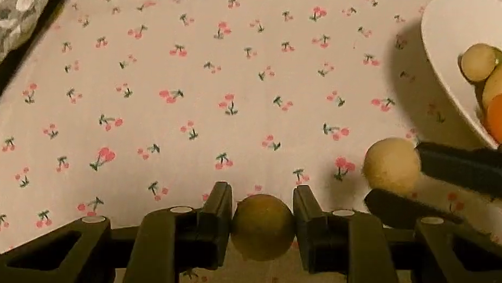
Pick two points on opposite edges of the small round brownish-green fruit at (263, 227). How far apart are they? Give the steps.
Real size ≈ 2.3 cm
Edges: (263, 194), (263, 261)
Size in the image = 261 - 194 = 67 px
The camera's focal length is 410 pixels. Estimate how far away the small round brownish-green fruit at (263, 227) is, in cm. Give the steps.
Distance = focal length * real size / size in the image = 410 * 2.3 / 67 = 14.1 cm
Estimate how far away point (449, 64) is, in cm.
25.6
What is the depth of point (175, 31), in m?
0.32
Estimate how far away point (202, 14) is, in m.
0.33
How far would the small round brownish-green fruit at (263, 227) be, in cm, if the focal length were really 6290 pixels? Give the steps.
Distance = focal length * real size / size in the image = 6290 * 2.3 / 67 = 215.9 cm
